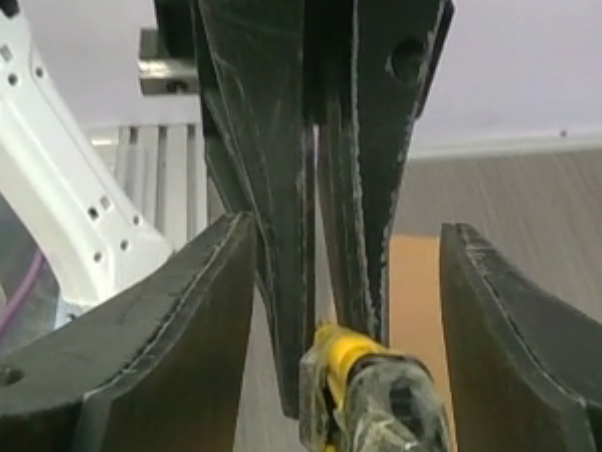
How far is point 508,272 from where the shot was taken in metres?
0.113

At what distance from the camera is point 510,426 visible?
8.4 centimetres

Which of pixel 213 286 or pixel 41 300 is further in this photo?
pixel 41 300

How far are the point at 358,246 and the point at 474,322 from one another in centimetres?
6.4

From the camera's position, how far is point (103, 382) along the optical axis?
0.246 feet

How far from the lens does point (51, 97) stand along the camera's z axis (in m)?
0.461

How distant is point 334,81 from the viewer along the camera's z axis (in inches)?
6.36

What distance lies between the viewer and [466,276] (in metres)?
0.115

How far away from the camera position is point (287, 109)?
0.158 metres

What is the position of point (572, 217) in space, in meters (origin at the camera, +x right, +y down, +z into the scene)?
(0.267, -0.008, 0.757)

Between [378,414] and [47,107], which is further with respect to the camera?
[47,107]

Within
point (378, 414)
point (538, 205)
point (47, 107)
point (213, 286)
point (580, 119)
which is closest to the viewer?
point (378, 414)

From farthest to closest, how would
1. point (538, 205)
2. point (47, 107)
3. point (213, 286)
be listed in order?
point (538, 205) → point (47, 107) → point (213, 286)

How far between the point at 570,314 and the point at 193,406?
0.158 feet

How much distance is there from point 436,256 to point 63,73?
0.504 m

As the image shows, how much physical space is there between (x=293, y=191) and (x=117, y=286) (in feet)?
1.161

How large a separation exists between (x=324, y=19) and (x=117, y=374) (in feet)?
0.325

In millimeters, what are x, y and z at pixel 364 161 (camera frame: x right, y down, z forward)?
(13, -13, 163)

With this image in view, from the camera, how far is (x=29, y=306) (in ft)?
2.260

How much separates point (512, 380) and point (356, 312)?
0.091 metres

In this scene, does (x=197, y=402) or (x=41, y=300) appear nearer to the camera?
(x=197, y=402)

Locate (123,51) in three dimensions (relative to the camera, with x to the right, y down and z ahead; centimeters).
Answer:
(-16.9, -16.8, 75.3)

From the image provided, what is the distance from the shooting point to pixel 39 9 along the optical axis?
70.7cm
